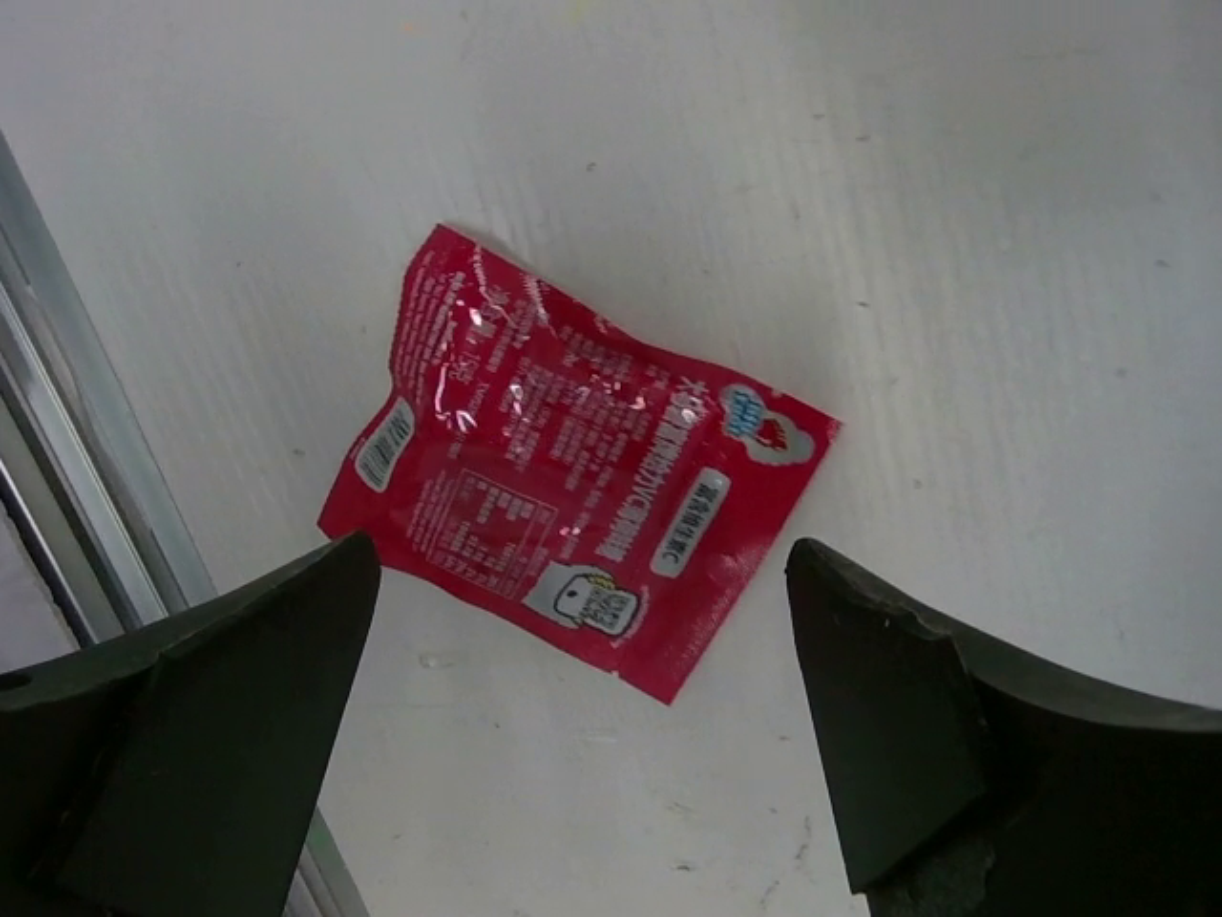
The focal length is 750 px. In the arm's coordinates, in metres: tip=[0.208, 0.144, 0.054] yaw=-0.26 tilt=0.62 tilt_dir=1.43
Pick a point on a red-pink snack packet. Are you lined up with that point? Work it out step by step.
Red-pink snack packet: pixel (592, 482)
Going straight down, the gripper lands at: (598, 500)
Gap right in the image ≈ -0.001 m
Gap up in the image ≈ 0.005 m
Image right, in the arm's axes = (cos(yaw), sin(yaw)) = (cos(-0.26), sin(-0.26)) = (0.966, -0.257)
Image up, in the arm's axes = (-sin(yaw), cos(yaw)) = (0.257, 0.966)
Move = gap right · image right + gap up · image up = -0.001 · (0.966, -0.257) + 0.005 · (0.257, 0.966) = (0.000, 0.005) m
Target = tip + move = (0.208, 0.144) + (0.000, 0.005) = (0.208, 0.149) m
Length of the move = √(0.000² + 0.005²) = 0.005 m
Lined up (within 0.02 m)? 0.005 < 0.02, so yes
